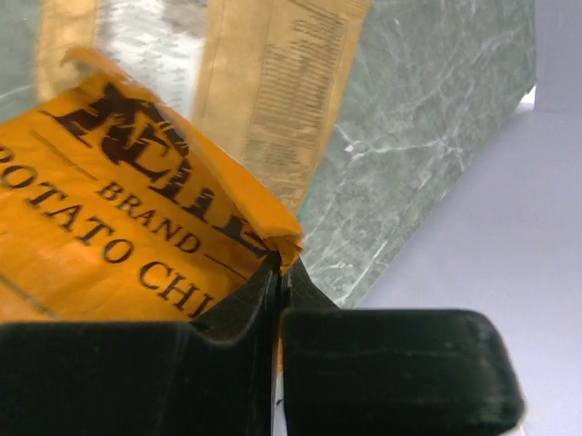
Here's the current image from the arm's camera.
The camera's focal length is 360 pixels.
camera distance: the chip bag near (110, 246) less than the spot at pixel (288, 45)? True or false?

True.

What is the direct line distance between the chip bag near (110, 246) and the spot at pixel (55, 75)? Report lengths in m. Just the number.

0.120

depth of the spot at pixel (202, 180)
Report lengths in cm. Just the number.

17.4

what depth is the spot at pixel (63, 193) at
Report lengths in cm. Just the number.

16.4

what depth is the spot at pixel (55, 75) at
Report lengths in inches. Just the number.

8.0

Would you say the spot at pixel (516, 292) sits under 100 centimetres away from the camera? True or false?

True.

